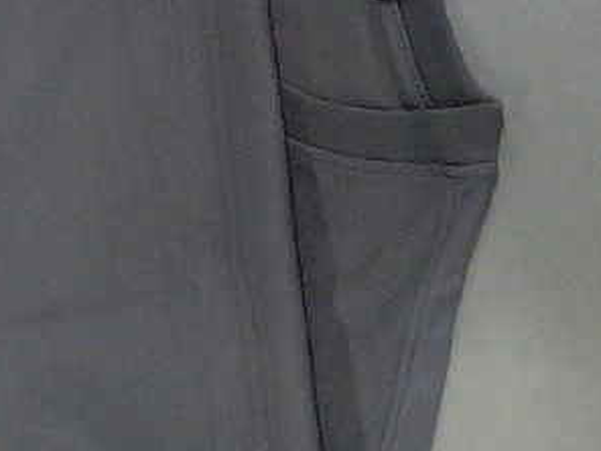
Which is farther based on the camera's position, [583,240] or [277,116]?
[277,116]

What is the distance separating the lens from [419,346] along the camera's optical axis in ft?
1.024

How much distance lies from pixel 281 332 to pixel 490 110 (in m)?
0.103

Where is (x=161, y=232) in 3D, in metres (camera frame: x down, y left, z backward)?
(0.003, 0.052, -0.348)

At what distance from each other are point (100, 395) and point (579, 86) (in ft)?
0.672

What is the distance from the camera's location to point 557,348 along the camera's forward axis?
0.978ft

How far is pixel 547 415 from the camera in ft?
0.982

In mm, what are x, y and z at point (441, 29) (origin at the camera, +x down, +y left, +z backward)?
(-64, -46, -308)

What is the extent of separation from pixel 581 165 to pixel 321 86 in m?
0.090

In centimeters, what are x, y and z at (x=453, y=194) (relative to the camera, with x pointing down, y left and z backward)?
(-1.0, -4.9, -30.7)

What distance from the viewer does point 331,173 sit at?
12.72 inches

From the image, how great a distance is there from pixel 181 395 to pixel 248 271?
53 millimetres

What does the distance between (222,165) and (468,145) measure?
88 millimetres

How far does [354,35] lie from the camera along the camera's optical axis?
32.0 cm

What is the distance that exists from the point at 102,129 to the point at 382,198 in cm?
11.6

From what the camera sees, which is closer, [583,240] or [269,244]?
[583,240]

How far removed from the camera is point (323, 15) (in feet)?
1.063

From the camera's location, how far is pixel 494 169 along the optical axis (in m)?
0.301

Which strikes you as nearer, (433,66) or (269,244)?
(433,66)

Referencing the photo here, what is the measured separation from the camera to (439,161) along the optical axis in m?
0.308

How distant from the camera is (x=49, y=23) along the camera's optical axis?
36.8 centimetres
